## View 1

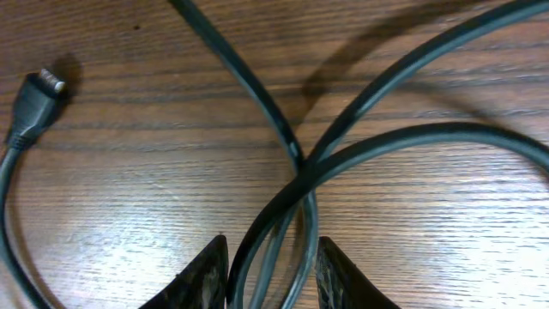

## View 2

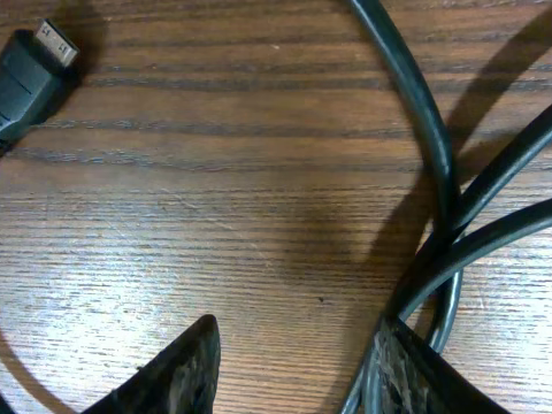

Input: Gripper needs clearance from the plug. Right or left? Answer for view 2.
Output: right
